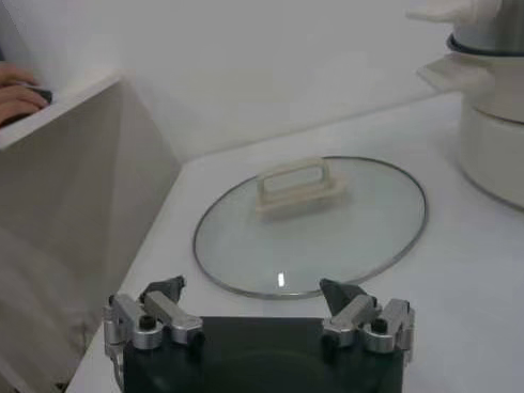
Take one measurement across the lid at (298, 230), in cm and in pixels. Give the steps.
Real size ≈ 26.8 cm
Edge pixels: (197, 260), (424, 194)
Size in pixels = √((424 − 197)² + (260 − 194)²) = 236 px
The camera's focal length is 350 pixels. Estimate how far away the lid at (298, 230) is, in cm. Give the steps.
Distance from the camera = focal length × real size ÷ size in pixels = 350 × 26.8 ÷ 236 = 39.7 cm
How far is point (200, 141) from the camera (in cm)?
70.7
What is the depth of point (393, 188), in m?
0.420
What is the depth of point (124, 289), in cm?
40.4
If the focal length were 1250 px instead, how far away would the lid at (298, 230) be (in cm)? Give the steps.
Distance from the camera = focal length × real size ÷ size in pixels = 1250 × 26.8 ÷ 236 = 141.9 cm
